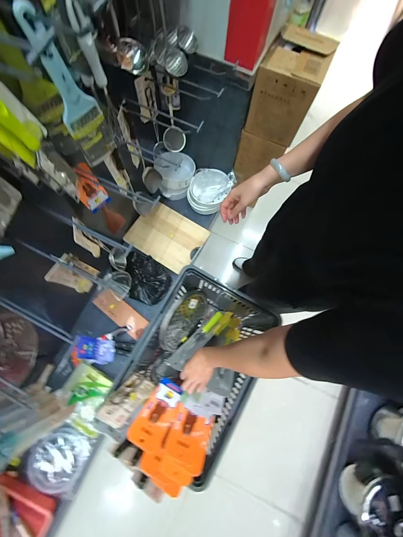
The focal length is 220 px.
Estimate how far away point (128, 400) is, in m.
0.573
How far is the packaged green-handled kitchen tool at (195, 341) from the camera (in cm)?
78.3
